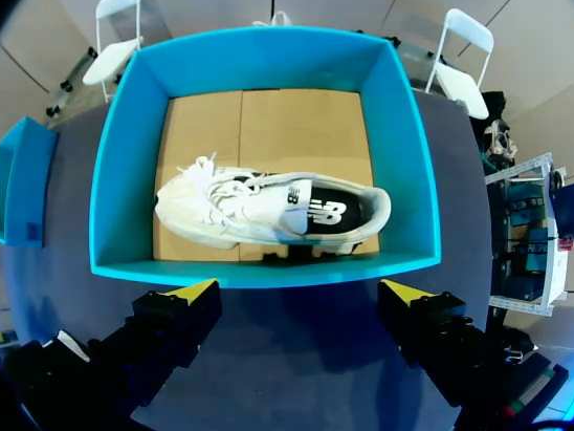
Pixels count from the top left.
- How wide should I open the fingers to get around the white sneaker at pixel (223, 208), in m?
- 0.071 m
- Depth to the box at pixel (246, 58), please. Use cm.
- 26.6 cm
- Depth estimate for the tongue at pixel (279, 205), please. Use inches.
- 8.3 in
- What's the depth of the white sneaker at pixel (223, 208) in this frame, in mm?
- 225 mm
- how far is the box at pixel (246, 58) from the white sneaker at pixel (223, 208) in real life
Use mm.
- 221 mm
